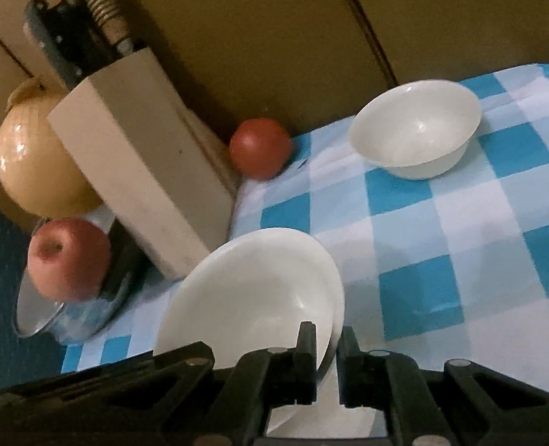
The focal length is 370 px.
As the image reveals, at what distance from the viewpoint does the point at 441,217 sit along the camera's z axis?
265 mm

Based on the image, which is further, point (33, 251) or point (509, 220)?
point (33, 251)

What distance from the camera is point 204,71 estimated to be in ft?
1.280

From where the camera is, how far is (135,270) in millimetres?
415

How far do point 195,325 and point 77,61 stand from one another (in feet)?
0.870

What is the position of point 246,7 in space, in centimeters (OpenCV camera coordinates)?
(-3.4, -21.6, 33.2)

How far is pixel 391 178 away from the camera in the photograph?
12.50 inches

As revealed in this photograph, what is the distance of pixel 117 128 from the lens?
0.950ft

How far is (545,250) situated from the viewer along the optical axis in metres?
0.203

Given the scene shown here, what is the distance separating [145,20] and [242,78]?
0.426ft

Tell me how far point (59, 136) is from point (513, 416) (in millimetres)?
371

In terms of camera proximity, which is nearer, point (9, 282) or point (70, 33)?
point (70, 33)

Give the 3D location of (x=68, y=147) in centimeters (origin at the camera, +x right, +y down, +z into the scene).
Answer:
(-19.4, -7.2, 30.9)

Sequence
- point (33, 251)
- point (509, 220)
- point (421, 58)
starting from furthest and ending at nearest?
1. point (421, 58)
2. point (33, 251)
3. point (509, 220)

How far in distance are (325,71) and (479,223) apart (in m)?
0.233

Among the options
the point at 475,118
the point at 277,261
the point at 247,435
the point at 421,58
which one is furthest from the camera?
the point at 421,58

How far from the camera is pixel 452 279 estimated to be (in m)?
0.231

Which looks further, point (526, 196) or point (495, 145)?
point (495, 145)

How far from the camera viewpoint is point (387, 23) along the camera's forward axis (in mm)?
324

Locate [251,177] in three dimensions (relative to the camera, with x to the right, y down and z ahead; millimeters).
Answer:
(-25, -49, 406)

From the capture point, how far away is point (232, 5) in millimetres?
331

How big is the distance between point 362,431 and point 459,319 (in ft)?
0.308

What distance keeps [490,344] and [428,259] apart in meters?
0.079
